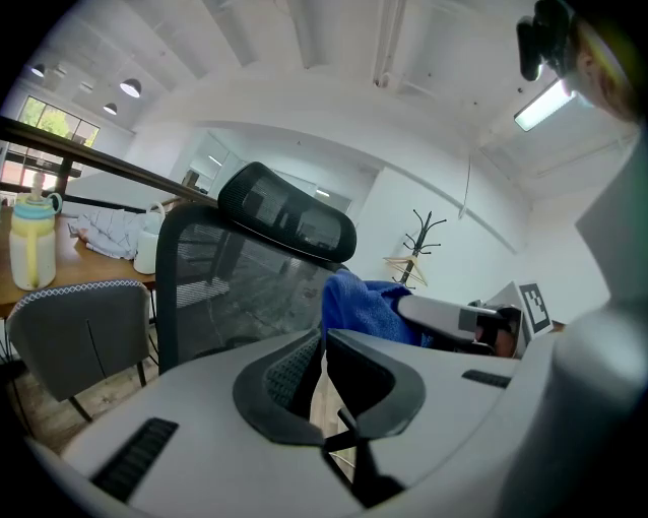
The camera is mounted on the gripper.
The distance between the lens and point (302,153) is 3.18m.
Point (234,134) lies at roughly 2.66m from the camera.
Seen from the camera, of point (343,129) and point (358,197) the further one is point (358,197).
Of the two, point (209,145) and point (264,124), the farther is point (209,145).
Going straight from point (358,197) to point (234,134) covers 3.30m.
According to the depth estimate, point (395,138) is 1.41m from the camera.
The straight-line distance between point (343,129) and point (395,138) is 0.61m.
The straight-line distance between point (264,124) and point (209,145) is 2.23m.
